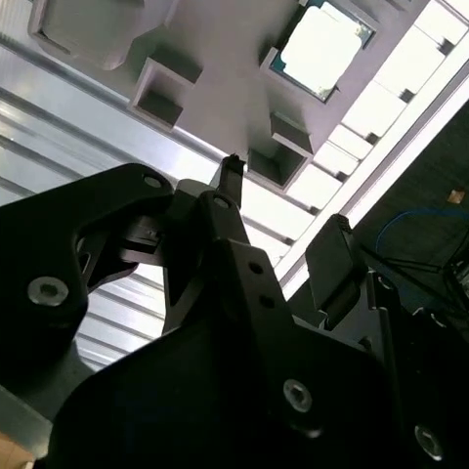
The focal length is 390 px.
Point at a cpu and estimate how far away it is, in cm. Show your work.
Location: (319, 50)
Opposite edges: (293, 30), (347, 66)
Size in the image = √((347 − 293)² + (66 − 30)²) = 65 px
Actual size ≈ 4.3 cm
Depth = focal length × actual size / size in the image = 390 × 4.3 / 65 = 25.8 cm
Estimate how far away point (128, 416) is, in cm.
5.8
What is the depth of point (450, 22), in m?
0.261
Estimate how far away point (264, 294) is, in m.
0.086
